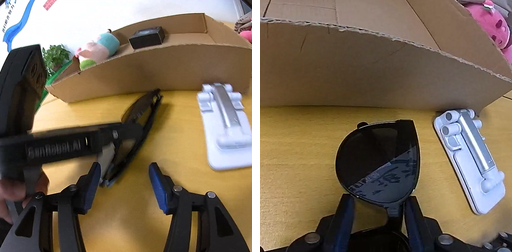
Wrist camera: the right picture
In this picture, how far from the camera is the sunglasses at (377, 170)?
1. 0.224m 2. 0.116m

2

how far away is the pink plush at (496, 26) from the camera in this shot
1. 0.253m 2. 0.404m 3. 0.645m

2

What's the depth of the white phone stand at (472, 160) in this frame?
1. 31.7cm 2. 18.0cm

2

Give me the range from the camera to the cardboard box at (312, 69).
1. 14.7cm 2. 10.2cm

2

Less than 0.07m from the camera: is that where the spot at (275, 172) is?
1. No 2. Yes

1

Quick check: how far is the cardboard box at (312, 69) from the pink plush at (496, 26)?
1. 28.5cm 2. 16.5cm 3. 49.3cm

3

